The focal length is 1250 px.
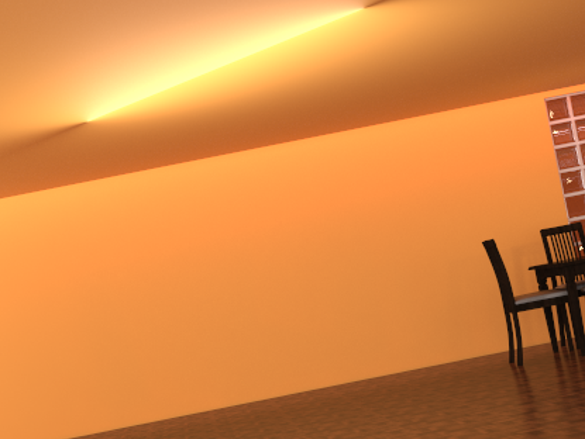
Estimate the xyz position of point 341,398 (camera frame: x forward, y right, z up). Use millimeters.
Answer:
(7819, 308, -1127)

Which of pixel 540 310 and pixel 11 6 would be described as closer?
pixel 11 6

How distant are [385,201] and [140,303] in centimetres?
188

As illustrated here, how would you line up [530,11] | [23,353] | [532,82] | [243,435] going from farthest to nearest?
[23,353], [532,82], [243,435], [530,11]

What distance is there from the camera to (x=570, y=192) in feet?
29.9

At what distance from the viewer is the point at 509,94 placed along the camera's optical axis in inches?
333

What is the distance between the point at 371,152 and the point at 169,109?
10.4ft

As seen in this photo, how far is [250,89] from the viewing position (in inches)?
235

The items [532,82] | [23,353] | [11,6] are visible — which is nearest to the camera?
[11,6]

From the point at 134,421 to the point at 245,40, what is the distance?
4.55m

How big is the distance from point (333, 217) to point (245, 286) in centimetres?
79

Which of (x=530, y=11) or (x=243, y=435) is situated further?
(x=243, y=435)

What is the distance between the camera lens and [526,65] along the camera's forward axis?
23.5 ft

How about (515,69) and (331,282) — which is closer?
(515,69)

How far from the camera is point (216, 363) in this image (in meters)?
8.79

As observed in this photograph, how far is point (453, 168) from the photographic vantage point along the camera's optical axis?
904 centimetres

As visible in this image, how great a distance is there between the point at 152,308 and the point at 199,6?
16.1ft

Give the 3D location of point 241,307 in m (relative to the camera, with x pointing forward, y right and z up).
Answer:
(8.84, -0.36, -0.63)

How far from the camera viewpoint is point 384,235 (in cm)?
896

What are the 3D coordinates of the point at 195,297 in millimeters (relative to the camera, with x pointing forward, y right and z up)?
(8808, -689, -554)

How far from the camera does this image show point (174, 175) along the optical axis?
349 inches

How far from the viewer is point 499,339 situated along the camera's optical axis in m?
8.99

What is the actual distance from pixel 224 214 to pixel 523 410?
11.8ft
